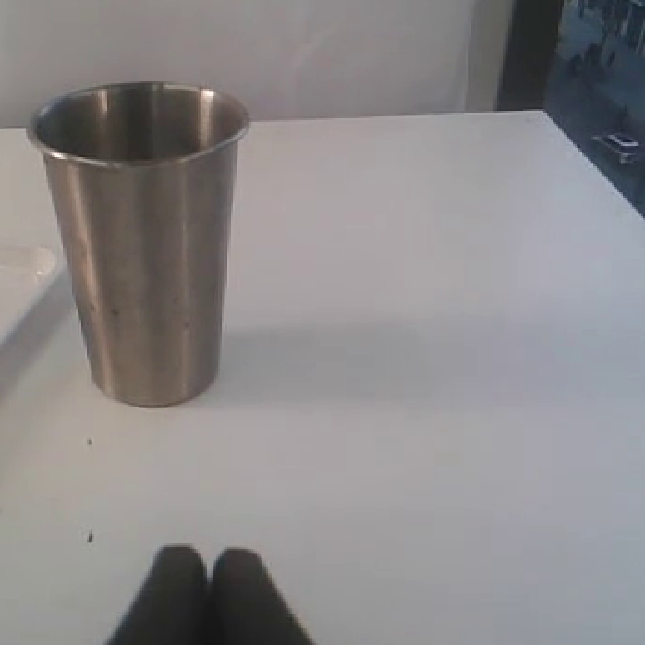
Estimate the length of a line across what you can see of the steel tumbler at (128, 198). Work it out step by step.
Actual size ≈ 13.6 cm
Edge pixels: (104, 392), (144, 82)
Size in pixels = √((144 - 104)² + (392 - 82)²) = 313 px
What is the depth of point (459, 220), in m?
0.57
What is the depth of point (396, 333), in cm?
46.3
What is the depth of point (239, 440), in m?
0.39
